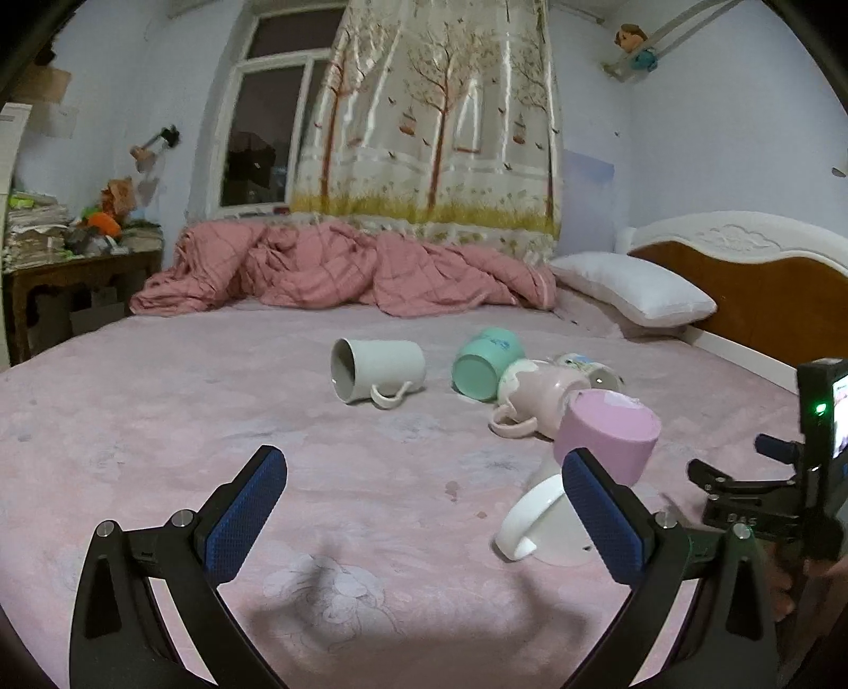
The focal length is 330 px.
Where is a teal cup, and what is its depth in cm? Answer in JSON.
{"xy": [481, 362], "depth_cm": 43.3}
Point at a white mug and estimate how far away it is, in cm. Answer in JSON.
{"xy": [378, 369], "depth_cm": 39.7}
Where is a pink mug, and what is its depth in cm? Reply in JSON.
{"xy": [534, 388], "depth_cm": 34.4}
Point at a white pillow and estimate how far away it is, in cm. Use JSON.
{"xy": [652, 295], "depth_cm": 78.3}
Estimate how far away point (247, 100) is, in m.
1.19
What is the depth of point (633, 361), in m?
0.67
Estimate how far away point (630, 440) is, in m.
0.14
